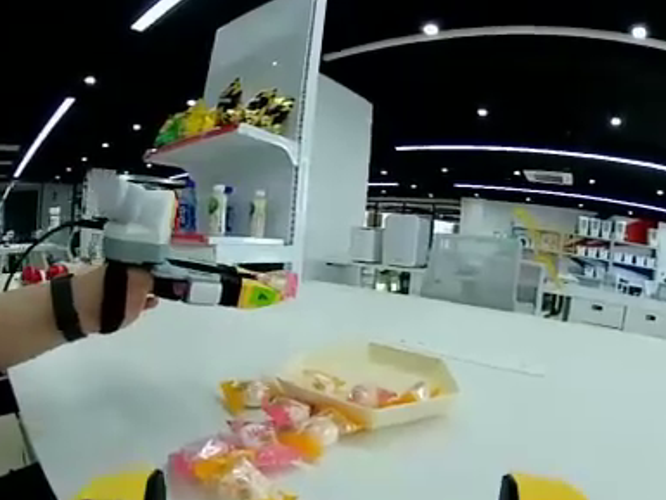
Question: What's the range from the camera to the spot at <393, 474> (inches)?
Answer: 9.8 in.

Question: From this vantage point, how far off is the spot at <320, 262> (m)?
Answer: 3.204 m.

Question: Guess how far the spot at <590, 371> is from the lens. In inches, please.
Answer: 20.0 in.

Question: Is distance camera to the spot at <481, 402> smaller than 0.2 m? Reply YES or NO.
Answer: NO.

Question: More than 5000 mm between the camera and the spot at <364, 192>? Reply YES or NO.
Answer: NO.

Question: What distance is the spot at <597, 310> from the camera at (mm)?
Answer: 1866 mm.

